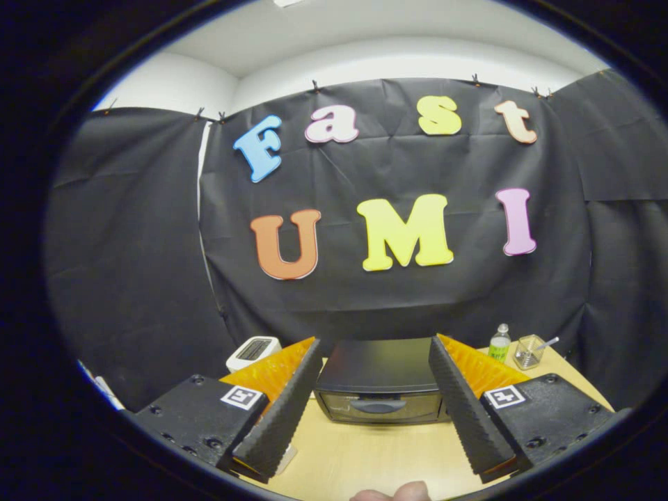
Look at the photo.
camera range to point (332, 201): 85.7 cm
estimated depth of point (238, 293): 93.4 cm
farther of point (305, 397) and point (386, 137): point (386, 137)
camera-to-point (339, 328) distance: 83.9 cm
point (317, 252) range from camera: 86.5 cm
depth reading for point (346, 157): 83.4 cm
